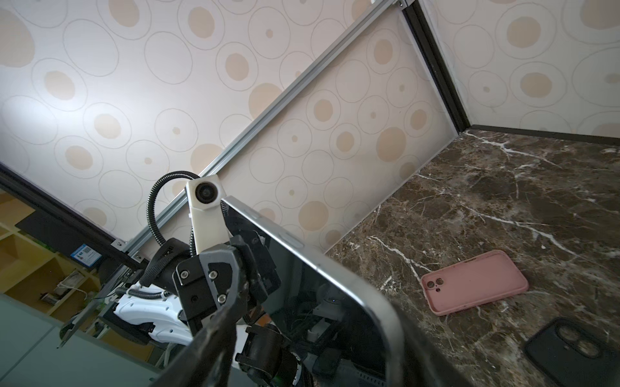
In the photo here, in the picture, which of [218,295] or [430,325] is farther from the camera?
[430,325]

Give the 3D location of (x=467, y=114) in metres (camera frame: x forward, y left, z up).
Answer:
(0.678, -0.493, 0.229)

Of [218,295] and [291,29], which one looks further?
[291,29]

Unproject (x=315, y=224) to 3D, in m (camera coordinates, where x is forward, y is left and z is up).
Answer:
(0.744, -0.020, -0.105)

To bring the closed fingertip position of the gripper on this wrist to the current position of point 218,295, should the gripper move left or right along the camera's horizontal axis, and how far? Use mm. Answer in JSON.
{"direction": "left", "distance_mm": 78}

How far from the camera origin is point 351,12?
56.5 cm

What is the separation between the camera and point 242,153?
24.47 inches

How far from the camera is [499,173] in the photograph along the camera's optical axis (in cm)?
49.0

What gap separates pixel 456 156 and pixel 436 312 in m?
0.414

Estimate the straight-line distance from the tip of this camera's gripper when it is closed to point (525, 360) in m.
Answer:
0.380

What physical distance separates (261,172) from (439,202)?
0.488m

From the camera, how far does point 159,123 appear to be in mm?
561

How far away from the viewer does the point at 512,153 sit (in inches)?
19.73

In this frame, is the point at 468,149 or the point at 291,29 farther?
the point at 468,149

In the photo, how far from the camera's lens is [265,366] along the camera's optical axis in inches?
16.28

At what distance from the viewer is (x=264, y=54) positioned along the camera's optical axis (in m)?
0.557

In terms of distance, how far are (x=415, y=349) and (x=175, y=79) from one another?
671 mm

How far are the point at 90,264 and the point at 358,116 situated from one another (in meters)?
1.024

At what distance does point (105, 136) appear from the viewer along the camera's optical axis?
549 millimetres

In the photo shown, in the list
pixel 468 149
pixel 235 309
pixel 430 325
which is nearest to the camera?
pixel 235 309

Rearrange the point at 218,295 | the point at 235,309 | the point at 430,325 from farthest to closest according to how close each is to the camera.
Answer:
the point at 430,325 > the point at 218,295 > the point at 235,309

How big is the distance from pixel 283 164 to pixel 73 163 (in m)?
0.536

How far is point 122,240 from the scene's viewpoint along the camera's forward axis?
2.098 feet

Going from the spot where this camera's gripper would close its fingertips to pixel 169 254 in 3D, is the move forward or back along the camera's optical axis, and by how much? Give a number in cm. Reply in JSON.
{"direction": "forward", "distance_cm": 17.7}

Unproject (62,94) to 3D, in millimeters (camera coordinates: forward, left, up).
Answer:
(507, 582, 214)

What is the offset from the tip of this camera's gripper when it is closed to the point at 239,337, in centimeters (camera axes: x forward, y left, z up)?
(34.3, 14.2, -22.5)

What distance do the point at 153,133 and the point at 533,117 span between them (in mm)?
941
